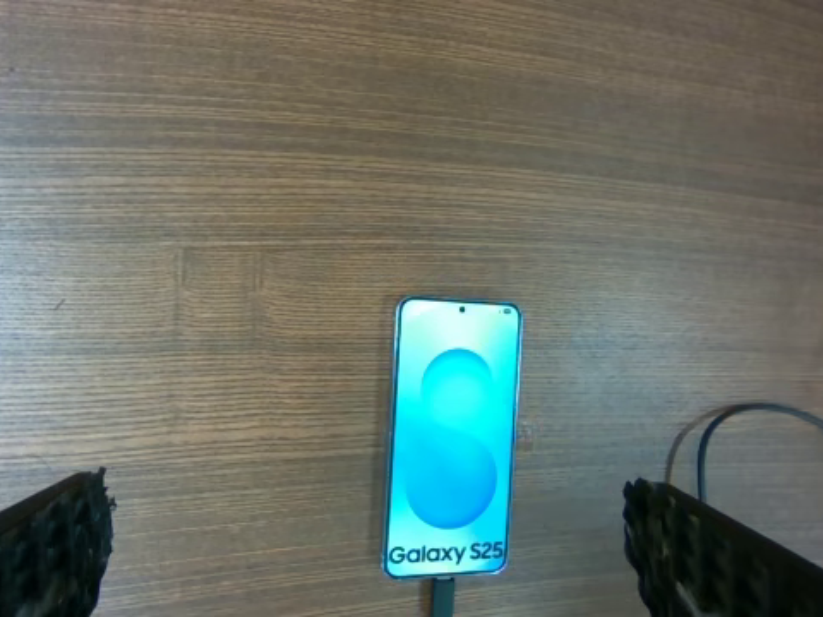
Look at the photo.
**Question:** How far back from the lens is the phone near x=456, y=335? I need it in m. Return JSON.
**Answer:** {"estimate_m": 0.293}

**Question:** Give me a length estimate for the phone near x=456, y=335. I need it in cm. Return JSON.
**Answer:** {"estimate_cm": 14.4}

